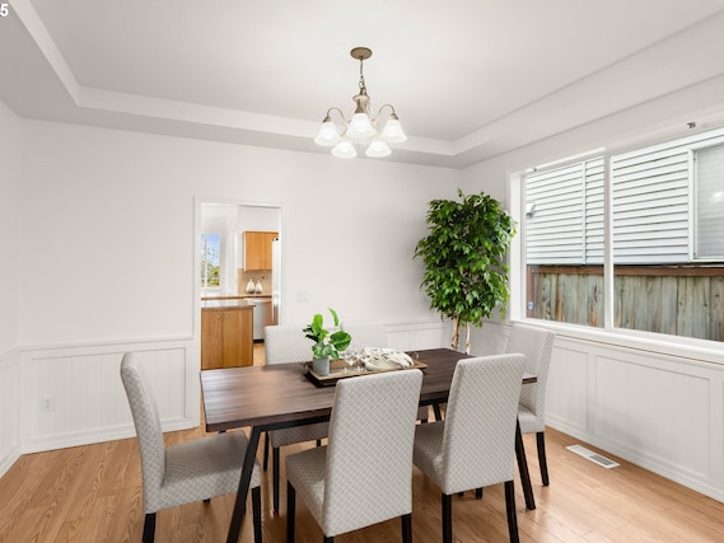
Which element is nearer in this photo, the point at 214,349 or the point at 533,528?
the point at 533,528

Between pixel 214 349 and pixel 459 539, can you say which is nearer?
pixel 459 539

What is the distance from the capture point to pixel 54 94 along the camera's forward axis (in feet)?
8.78

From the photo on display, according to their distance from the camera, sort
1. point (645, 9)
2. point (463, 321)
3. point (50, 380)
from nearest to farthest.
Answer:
point (645, 9)
point (50, 380)
point (463, 321)

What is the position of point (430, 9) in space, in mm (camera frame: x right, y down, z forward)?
(345, -1317, 2103)

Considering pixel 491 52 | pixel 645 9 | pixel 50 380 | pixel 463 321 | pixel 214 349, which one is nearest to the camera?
pixel 645 9

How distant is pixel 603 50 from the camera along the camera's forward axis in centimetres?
249

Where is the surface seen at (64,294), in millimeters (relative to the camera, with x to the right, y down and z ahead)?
(-2314, 178, 3223)

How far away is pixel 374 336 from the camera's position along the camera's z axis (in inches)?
128

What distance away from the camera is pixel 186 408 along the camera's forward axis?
360 centimetres

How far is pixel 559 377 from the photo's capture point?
11.5 ft

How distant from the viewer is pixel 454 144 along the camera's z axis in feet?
13.7

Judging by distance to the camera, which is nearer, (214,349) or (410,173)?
(410,173)

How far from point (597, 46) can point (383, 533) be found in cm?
296

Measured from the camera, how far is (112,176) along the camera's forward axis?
132 inches

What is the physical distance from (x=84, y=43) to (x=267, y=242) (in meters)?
5.36

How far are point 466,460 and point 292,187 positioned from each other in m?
2.88

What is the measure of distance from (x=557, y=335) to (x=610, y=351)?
0.47m

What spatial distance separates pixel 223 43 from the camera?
94.3 inches

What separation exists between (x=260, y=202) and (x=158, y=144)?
0.95m

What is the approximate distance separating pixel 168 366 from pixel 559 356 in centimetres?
330

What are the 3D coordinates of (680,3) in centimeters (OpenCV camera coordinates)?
(155, -131, 205)

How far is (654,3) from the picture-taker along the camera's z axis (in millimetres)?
2058
